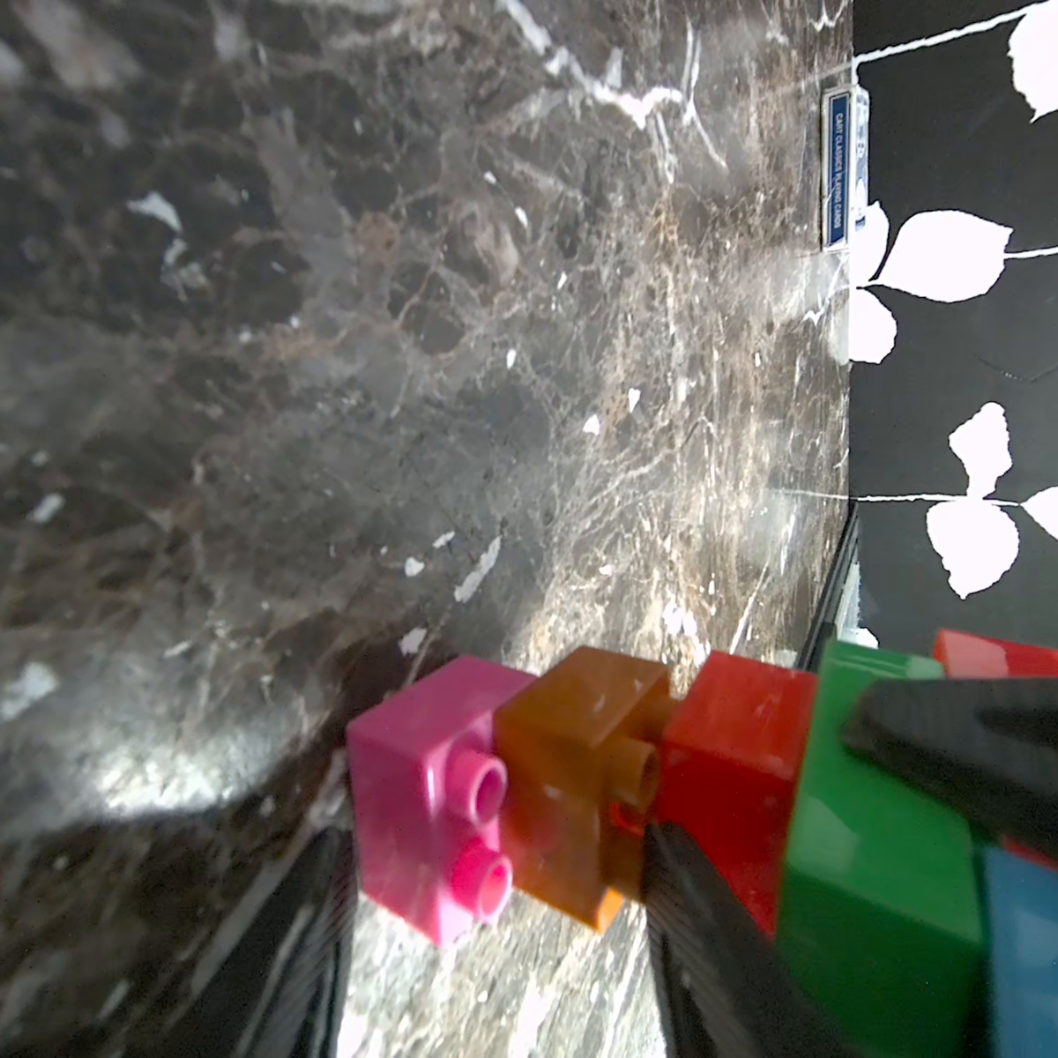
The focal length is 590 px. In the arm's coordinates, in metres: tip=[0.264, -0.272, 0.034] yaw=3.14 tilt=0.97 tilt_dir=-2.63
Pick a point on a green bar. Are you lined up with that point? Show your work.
Green bar: pixel (875, 844)
Where the gripper would land if lowered straight down: (487, 848)
Gap right in the picture ~ 0.010 m
Gap up in the picture ~ 0.014 m
Picture right, in the arm's axes = (cos(yaw), sin(yaw)) = (cos(3.14), sin(3.14)) = (-1.000, 0.002)
Picture up, in the arm's axes = (-sin(yaw), cos(yaw)) = (-0.002, -1.000)
Move = gap right * picture right + gap up * picture up = 0.010 * (-1.000, 0.002) + 0.014 * (-0.002, -1.000) = (-0.010, -0.014) m
Goal = tip + move = (0.264, -0.272) + (-0.010, -0.014) = (0.254, -0.286) m
Length of the move = sqrt((-0.010)**2 + (-0.014)**2) = 0.017 m
Lined up (within 0.02 m)? 0.017 < 0.02, so yes
